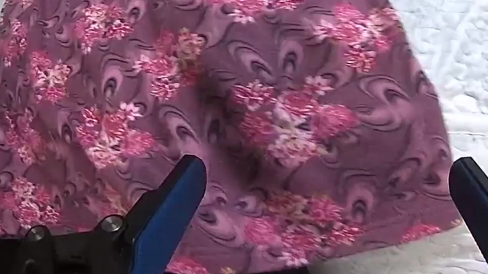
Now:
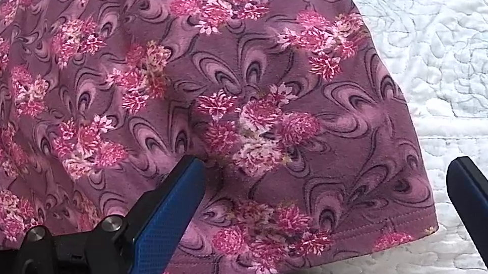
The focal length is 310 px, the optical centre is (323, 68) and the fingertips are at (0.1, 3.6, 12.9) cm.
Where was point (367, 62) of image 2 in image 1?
[401, 57]
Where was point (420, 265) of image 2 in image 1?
[441, 256]
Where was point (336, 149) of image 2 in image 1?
[370, 141]
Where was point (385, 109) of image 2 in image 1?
[418, 104]
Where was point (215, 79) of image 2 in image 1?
[251, 69]
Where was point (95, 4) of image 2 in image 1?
out of view
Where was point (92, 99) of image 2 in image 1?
[118, 86]
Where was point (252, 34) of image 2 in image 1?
[288, 25]
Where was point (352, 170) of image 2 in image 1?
[386, 163]
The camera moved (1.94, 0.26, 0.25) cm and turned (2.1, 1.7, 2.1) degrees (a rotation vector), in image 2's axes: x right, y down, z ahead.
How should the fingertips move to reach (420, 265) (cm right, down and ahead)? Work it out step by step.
In image 1: (441, 256)
Lens distortion: too large to triangulate
Depth by eye: about 18.8 cm
Right of the camera: about 7.2 cm
Down from the camera: about 14.6 cm
From the fingertips = (right, down, depth) - fingertips = (7.2, 14.6, 18.8) - (0.1, 3.6, 12.9) = (7.1, 11.0, 5.9) cm
Is that point where the fingertips would close? no
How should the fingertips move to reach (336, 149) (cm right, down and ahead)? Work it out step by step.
In image 1: (370, 141)
Lens distortion: small
Corrected for the turn = (370, 141) rotated by (-2.1, -1.7, -2.1) degrees = (364, 151)
Disparity in x = 364 - 336 = 28 px
Pixels from centre = 364 - 323 = 41 px
Depth = (focal length * move right - pixels from centre * move ahead) / disparity = (310 * 1.94 - 41 * 0.25) / 28 = (601.4 - 10.25) / 28 = 591.15 / 28 = 21.1 cm
Right of the camera = (x - centre x) * depth / focal length = (336 - 323) * 21.1 / 310 = 0.9 cm
Down from the camera = (y - centre y) * depth / focal length = (149 - 68) * 21.1 / 310 = 5.5 cm
From the fingertips = (right, down, depth) - fingertips = (0.9, 5.5, 21.1) - (0.1, 3.6, 12.9) = (0.8, 1.9, 8.2) cm
Is that point where the fingertips would close? no
